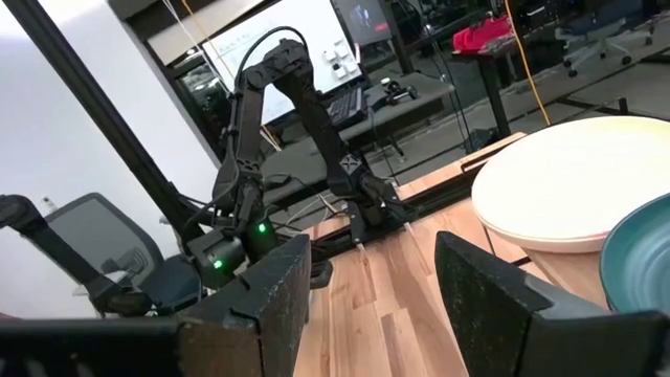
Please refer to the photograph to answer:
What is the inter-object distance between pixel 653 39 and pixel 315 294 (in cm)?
392.6

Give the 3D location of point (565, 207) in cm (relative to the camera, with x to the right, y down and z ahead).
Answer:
(22.0, 1.9, 33.1)

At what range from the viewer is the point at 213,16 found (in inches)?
120.49

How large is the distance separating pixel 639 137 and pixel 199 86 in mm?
3712

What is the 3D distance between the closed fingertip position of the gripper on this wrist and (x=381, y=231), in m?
0.61

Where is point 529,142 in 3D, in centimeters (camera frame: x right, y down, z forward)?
(22.4, -5.5, 40.4)

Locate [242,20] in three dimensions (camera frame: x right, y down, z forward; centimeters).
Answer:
(-89.3, -150.9, 302.7)

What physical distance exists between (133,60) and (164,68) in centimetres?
35.0

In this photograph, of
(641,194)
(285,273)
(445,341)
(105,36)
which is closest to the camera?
(285,273)

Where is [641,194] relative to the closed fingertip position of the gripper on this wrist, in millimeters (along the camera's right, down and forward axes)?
(254, -14, 188)

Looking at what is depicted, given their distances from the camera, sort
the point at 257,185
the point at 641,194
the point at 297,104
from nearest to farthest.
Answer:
the point at 641,194, the point at 257,185, the point at 297,104

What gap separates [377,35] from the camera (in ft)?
3.53

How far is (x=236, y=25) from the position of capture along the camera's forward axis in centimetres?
301.0

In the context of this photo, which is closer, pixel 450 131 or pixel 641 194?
pixel 641 194

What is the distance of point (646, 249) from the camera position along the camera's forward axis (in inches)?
8.79

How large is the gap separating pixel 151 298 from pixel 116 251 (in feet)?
4.38

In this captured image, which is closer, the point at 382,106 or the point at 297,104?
the point at 297,104

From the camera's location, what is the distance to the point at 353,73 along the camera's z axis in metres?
3.11

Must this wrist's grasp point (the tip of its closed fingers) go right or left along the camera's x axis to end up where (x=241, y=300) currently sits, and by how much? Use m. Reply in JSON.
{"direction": "left", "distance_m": 0.030}

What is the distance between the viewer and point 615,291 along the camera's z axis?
0.654 feet

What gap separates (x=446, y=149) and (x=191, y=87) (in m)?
2.61

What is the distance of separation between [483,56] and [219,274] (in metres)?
2.33

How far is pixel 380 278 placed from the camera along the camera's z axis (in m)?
0.61

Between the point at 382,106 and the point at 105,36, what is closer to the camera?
the point at 382,106

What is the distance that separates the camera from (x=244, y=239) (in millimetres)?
512

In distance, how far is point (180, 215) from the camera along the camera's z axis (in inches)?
27.16

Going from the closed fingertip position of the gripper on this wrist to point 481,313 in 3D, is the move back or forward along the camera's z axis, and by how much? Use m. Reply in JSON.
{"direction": "back", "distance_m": 0.032}
